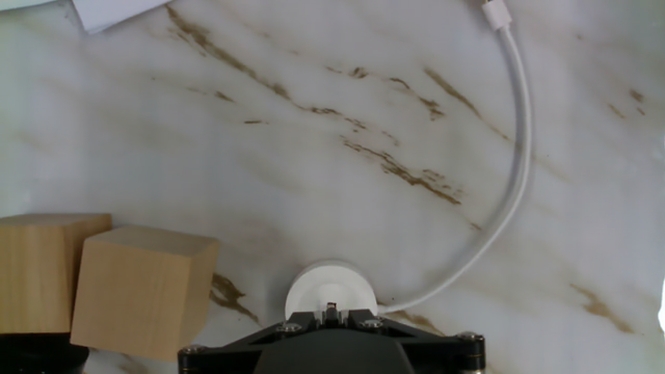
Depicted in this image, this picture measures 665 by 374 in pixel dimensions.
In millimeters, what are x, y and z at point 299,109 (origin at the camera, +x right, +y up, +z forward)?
(-23, 53, 295)

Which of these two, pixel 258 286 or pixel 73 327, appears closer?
pixel 73 327

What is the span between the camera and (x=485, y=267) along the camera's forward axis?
304mm

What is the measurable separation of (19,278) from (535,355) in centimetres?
30.9

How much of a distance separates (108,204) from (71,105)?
0.213 ft

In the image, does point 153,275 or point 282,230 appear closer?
point 153,275

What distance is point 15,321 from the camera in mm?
247

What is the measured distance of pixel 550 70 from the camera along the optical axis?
294 millimetres

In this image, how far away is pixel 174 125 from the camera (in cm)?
29.5

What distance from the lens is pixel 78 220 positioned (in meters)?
0.26

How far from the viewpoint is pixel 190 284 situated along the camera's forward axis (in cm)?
25.0

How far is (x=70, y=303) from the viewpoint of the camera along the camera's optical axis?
0.25 meters

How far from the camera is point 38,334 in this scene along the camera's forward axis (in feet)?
0.86

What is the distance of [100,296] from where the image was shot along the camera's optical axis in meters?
0.24

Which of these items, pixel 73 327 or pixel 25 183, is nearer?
pixel 73 327

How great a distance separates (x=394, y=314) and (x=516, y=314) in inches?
3.15

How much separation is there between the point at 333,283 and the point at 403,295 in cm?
5.2

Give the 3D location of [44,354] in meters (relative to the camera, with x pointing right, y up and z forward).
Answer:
(-0.163, -0.090, 0.262)

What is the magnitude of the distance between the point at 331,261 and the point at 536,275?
0.13 meters

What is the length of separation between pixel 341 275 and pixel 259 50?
5.82 inches

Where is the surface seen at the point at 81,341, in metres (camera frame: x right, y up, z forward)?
(-0.134, -0.078, 0.248)
